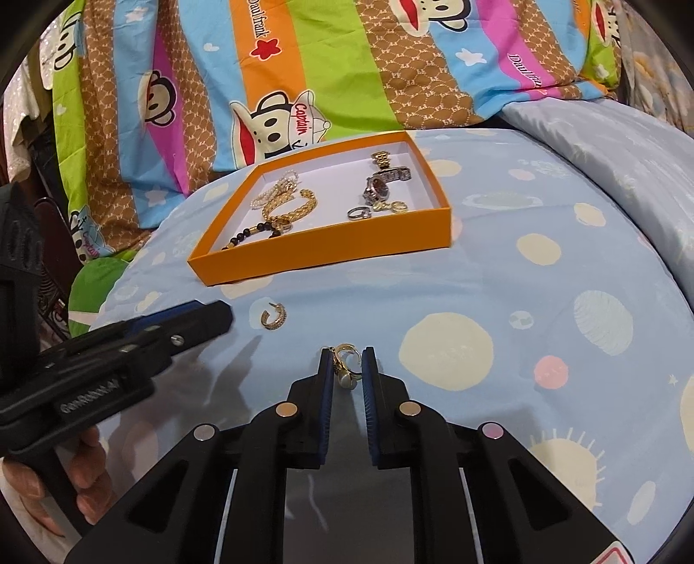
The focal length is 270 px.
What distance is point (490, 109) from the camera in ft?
1.103

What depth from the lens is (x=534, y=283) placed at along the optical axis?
136 mm

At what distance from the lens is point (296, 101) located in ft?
1.432

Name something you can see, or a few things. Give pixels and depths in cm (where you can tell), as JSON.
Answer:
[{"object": "ring", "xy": [345, 367]}, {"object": "box", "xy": [329, 247], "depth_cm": 18.1}]

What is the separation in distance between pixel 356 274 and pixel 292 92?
479 mm

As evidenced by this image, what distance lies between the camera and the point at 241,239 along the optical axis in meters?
0.249

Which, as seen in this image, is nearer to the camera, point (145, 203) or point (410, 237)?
point (410, 237)

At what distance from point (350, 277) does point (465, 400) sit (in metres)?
0.106

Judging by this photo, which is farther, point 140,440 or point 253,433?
point 140,440

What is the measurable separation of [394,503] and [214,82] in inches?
27.64

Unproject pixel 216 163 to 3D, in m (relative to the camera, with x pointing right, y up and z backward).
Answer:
(-0.295, 0.285, -0.497)

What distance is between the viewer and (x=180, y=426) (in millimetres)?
132

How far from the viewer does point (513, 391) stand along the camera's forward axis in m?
0.102

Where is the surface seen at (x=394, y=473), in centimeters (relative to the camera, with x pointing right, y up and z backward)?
(1.9, -7.8, -9.5)

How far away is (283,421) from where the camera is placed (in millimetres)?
72

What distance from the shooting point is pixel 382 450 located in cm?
6.5

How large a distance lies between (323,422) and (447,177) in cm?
25.3

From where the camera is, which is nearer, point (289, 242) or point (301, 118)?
point (289, 242)
